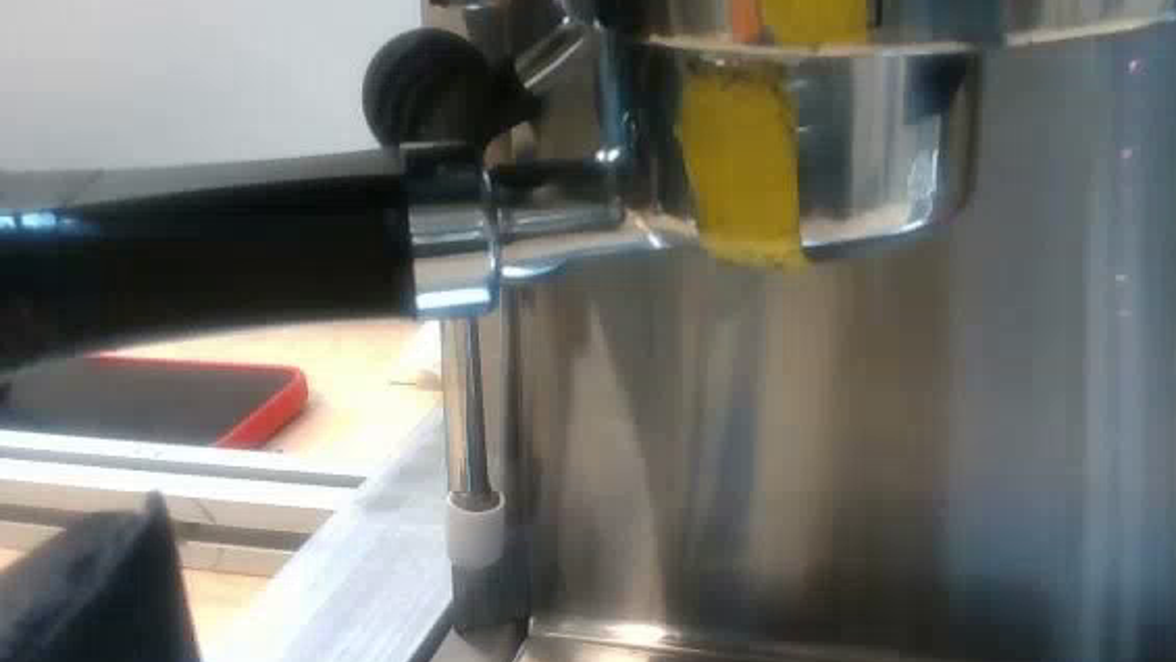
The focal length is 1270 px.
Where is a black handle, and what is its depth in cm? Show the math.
Pixel: (132, 255)
Edges: (197, 169), (206, 327)
Apparent size = √((206 − 197)² + (327 − 169)²) = 158 px
Physical size ≈ 2.4 cm
Distance from the camera = focal length × physical size / apparent size = 1270 × 2.4 / 158 = 19.3 cm
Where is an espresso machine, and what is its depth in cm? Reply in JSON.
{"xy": [848, 175], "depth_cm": 17.5}
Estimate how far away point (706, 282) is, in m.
0.256
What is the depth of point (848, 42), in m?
0.139
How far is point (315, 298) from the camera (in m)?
0.191
